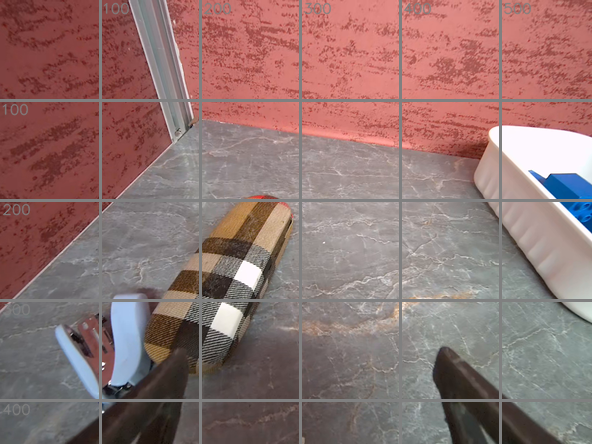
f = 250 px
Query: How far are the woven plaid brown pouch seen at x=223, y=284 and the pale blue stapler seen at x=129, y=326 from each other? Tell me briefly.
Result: Close to 6.1 cm.
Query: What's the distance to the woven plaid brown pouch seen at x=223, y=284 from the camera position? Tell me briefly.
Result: Approximately 17.8 cm.
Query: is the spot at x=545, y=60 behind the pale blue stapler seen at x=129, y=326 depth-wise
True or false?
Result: true
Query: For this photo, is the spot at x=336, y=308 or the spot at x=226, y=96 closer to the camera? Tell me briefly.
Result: The spot at x=336, y=308 is closer to the camera.
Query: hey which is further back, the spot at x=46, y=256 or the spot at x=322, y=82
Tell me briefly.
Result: The spot at x=322, y=82, by depth.
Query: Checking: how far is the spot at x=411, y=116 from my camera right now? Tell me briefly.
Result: About 39.3 cm.
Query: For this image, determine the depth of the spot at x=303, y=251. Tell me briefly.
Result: Its depth is about 24.9 cm.
